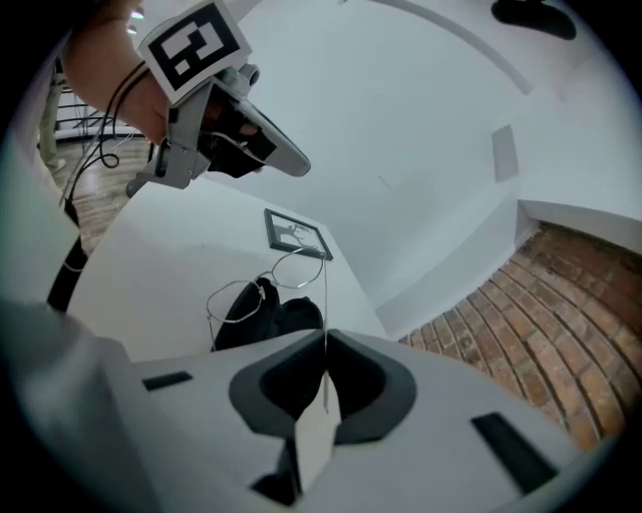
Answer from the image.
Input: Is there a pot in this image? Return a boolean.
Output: false
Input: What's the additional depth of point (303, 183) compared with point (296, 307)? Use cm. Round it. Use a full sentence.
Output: From the camera, point (303, 183) is more distant than point (296, 307) by 47 cm.
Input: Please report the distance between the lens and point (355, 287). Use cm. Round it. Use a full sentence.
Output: In camera coordinates, point (355, 287) has a depth of 45 cm.
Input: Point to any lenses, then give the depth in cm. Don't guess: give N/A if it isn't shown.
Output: (298, 270), 34 cm
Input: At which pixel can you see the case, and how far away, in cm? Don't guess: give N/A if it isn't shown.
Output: (285, 320), 22 cm
